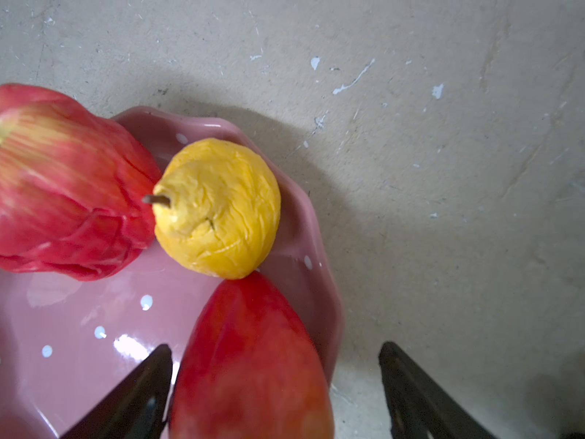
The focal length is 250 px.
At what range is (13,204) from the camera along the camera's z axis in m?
0.07

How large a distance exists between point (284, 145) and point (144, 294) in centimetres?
11.1

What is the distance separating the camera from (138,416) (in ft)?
0.23

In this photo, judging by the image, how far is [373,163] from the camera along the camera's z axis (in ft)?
0.47

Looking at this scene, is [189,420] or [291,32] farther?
[291,32]

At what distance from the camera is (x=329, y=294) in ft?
0.37

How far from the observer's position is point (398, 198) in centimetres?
14.1

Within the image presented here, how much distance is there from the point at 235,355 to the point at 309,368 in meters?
0.03

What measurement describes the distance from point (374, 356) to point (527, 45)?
0.18 meters

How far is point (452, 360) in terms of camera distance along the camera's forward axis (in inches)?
5.16

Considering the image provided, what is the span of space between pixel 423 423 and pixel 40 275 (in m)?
0.19

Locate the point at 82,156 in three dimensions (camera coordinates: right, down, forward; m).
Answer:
(-0.068, -0.019, 0.074)

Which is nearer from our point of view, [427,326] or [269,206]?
[269,206]

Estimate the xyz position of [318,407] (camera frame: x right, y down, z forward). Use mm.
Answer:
(8, 56, 80)

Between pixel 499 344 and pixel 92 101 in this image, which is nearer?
pixel 499 344

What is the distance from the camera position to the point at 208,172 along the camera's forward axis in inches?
3.19

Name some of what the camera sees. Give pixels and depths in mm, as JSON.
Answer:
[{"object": "yellow pear", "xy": [219, 209], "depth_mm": 80}, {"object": "red strawberry", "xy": [250, 361], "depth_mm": 80}, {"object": "red apple", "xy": [37, 182], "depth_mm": 67}]

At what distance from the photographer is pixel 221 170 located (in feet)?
0.28
